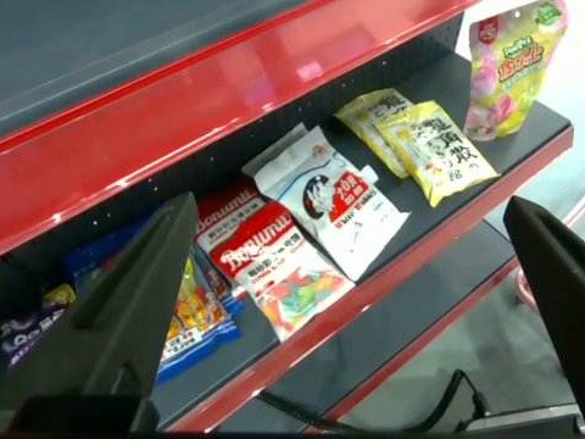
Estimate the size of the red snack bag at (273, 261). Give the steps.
Actual span ≈ 16.5 cm
Edges: (242, 224), (317, 311)
Span in pixels = √((317 - 242)² + (311 - 224)²) = 115 px
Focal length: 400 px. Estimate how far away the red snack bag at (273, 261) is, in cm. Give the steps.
Distance = focal length · actual span / span in pixels = 400 · 16.5 / 115 = 57.4 cm
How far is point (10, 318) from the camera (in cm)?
57.7
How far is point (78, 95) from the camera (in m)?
0.17
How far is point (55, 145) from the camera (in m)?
0.17
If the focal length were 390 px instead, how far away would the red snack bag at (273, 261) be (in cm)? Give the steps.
Distance = focal length · actual span / span in pixels = 390 · 16.5 / 115 = 56.0 cm
